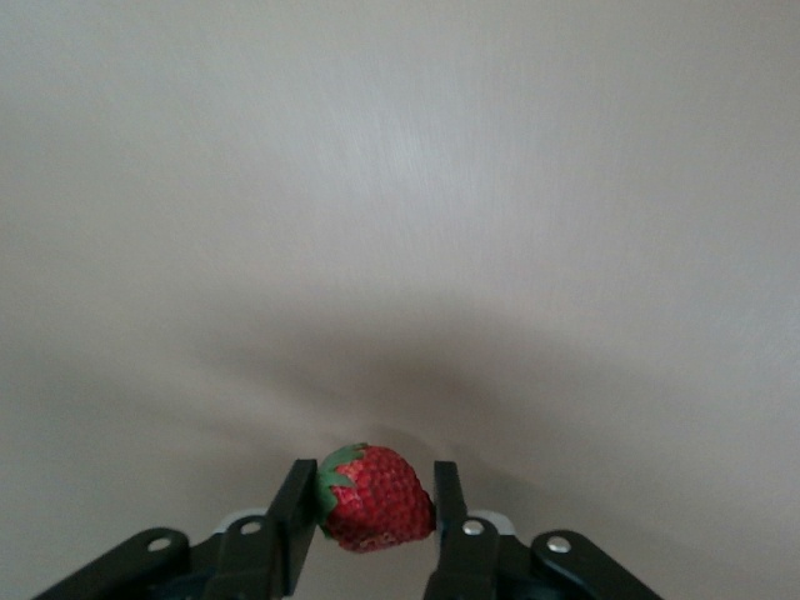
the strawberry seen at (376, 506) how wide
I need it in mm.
About 31 millimeters.

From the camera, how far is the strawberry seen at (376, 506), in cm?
About 14.0 centimeters.

